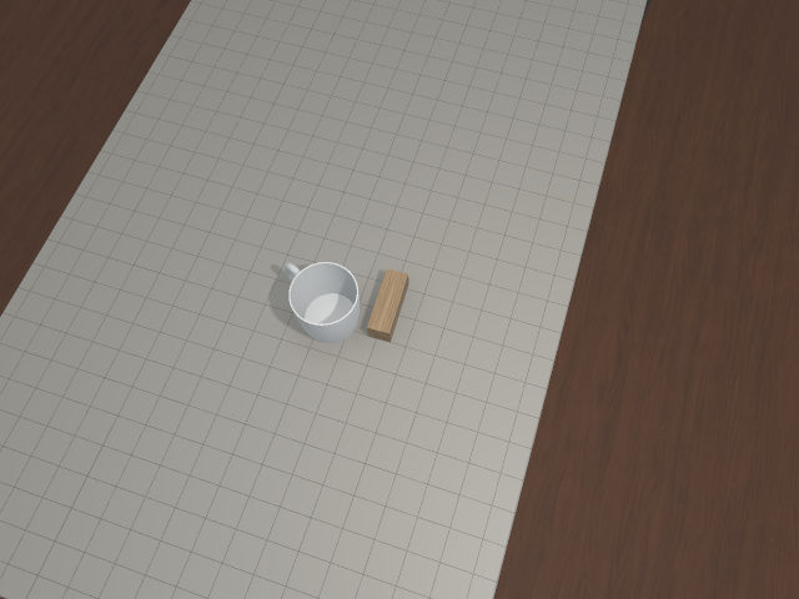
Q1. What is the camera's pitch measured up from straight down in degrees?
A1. 24 deg

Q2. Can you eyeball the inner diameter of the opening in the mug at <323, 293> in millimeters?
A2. 88 millimetres

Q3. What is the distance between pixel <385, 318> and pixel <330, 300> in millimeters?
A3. 96 millimetres

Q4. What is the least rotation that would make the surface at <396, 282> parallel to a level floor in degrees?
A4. 1 deg

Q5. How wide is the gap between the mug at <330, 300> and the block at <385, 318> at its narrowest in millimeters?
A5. 16 millimetres

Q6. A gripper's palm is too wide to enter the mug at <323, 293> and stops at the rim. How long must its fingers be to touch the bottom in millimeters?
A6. 81 millimetres

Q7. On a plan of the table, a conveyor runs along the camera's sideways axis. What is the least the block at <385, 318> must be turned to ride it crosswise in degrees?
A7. 20 deg

